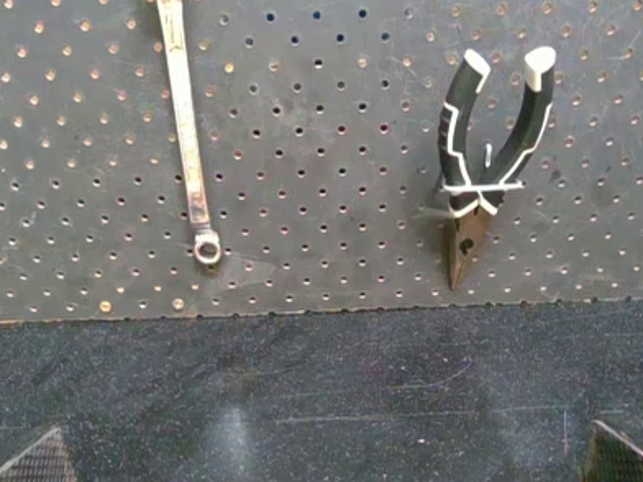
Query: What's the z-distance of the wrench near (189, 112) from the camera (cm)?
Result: About 31.5 cm
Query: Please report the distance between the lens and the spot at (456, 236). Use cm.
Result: About 34.7 cm
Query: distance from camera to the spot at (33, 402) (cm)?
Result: About 31.1 cm
